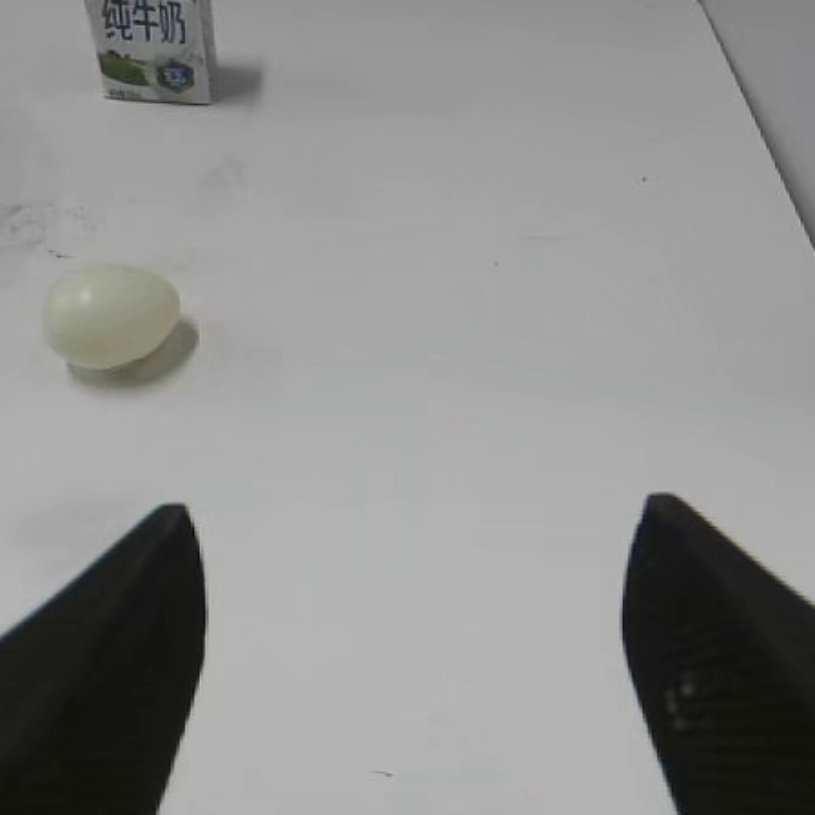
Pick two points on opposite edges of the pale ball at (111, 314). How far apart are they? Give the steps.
Real size: about 4.4 cm
Edge pixels: (111, 265), (111, 367)
Apparent size = 367 - 265 = 102 px
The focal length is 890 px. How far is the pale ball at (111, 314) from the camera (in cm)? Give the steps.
Distance = focal length * real size / apparent size = 890 * 4.4 / 102 = 38.4 cm
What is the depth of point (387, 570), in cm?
35.7
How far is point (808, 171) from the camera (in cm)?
50.9
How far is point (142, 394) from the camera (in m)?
0.408
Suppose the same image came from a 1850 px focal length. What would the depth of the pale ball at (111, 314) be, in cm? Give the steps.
Distance = focal length * real size / apparent size = 1850 * 4.4 / 102 = 79.8 cm
